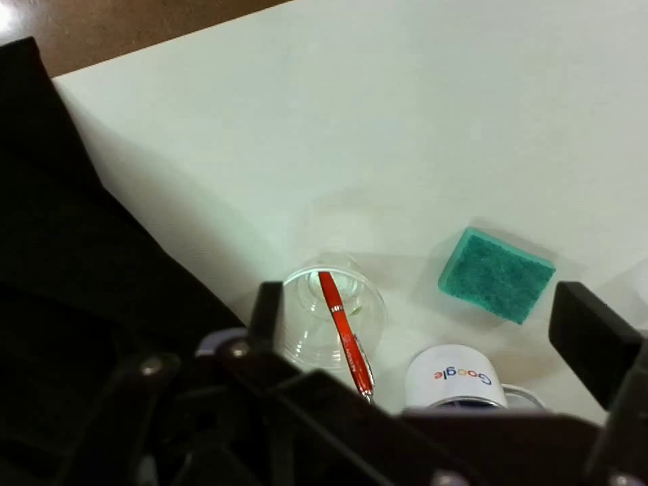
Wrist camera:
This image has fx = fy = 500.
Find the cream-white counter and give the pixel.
(x=426, y=134)

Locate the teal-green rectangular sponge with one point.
(x=497, y=275)

